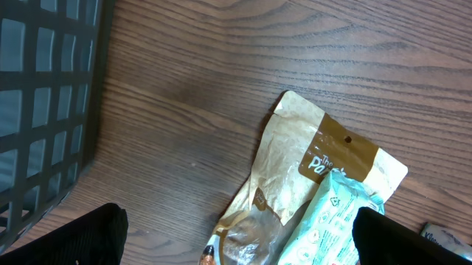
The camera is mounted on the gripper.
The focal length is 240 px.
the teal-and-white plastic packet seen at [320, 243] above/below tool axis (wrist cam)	Down by 11.1 cm
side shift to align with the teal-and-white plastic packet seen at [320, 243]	Right by 7.6 cm
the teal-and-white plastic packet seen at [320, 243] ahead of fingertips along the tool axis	7.8 cm
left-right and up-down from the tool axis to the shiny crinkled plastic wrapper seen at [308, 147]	Right by 6.7 cm, then down by 3.6 cm
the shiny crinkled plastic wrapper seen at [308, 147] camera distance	22.0 cm
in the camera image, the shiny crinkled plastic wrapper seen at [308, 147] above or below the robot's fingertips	Above
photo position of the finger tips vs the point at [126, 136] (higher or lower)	Lower
